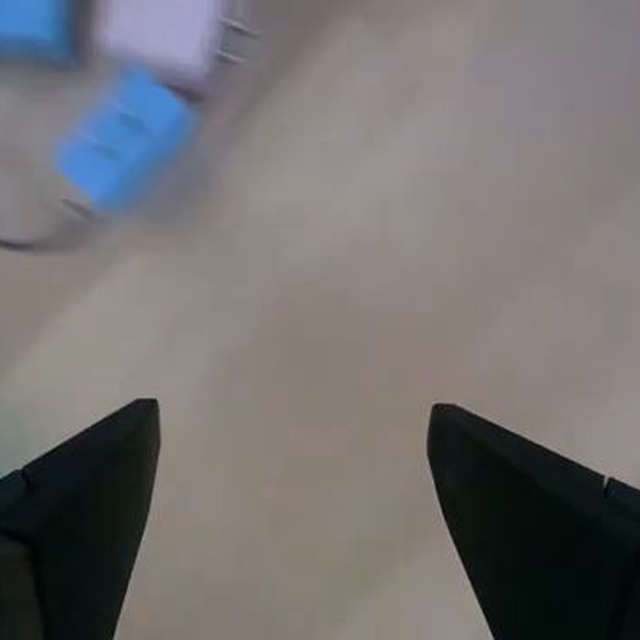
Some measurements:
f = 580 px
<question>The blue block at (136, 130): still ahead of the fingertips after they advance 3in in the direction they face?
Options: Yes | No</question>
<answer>Yes</answer>
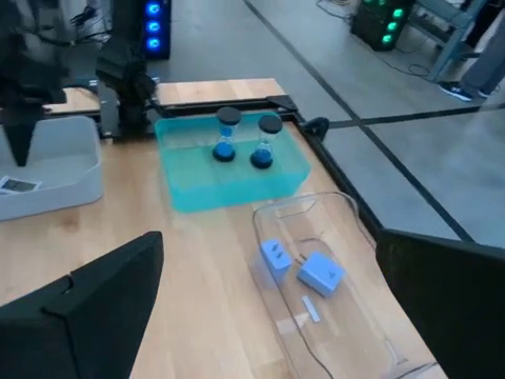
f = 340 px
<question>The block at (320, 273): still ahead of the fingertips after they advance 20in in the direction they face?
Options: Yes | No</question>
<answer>No</answer>
